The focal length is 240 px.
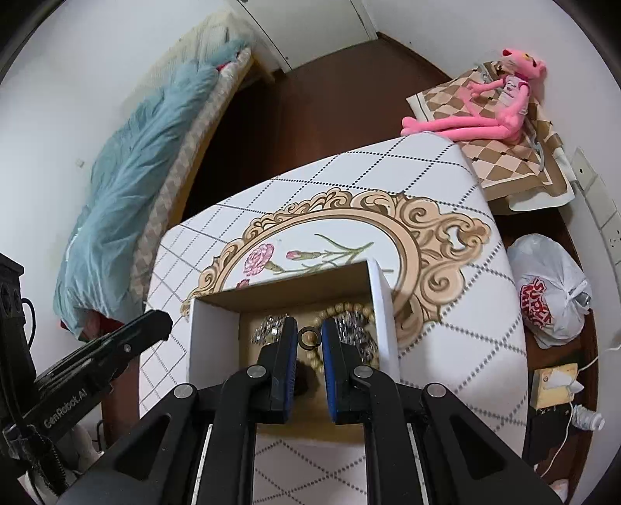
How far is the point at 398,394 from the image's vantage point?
0.067 meters

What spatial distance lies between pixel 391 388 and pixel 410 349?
127 millimetres

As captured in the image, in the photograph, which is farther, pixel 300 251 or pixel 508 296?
pixel 300 251

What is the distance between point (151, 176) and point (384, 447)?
0.773m

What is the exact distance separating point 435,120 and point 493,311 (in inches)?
22.60

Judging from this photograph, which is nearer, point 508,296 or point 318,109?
point 508,296

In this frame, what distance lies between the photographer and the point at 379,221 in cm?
23.8

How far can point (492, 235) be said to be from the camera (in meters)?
0.175

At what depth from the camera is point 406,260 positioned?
8.28 inches

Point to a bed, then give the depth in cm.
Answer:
[163,183], 61.2 cm

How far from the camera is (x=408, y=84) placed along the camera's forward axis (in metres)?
0.943

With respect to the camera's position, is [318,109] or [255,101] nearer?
[318,109]

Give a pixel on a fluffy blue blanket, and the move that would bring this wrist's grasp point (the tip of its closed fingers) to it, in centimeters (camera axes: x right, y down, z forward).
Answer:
[128,163], offset (-59.5, -36.8, 43.8)

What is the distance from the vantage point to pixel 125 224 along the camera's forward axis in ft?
1.579

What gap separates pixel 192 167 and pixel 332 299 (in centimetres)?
81.8

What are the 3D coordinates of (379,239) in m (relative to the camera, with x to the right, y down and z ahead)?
(0.070, -0.024, 0.231)

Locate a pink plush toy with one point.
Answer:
[512,119]

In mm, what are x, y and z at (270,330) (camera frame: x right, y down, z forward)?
(-41, 70, 246)

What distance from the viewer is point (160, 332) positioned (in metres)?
0.133

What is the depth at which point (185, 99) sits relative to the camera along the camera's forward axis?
716mm
